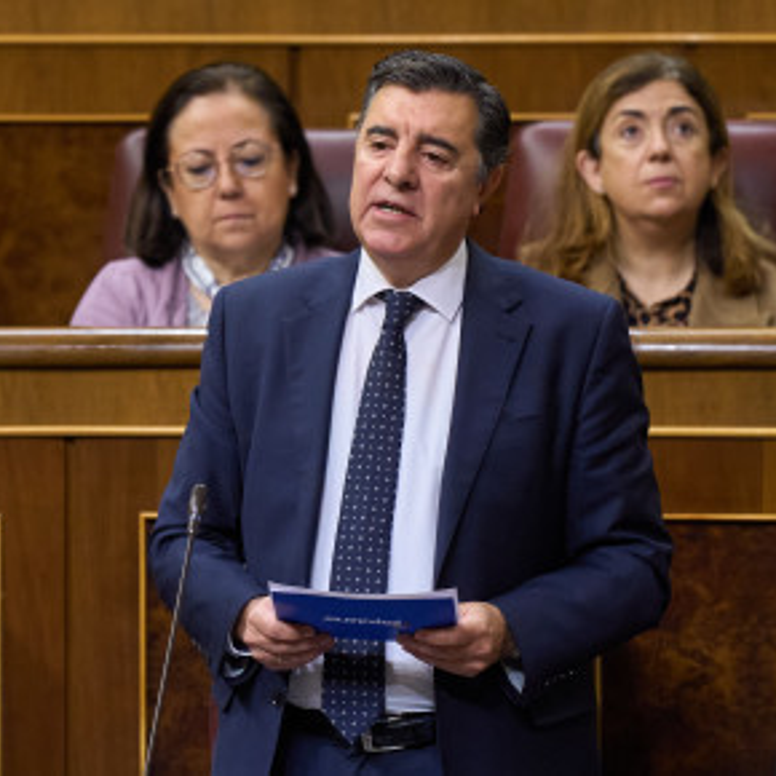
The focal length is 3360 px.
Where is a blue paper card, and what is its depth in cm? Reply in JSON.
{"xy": [365, 611], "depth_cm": 329.5}
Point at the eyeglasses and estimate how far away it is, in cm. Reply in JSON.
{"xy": [207, 164], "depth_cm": 482.4}
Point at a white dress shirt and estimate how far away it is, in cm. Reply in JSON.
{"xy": [416, 456], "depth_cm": 349.9}
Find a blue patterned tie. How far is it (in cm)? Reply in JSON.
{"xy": [367, 520], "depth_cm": 346.5}
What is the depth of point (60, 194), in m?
5.42
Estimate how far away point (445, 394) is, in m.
3.53
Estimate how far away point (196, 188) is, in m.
4.83
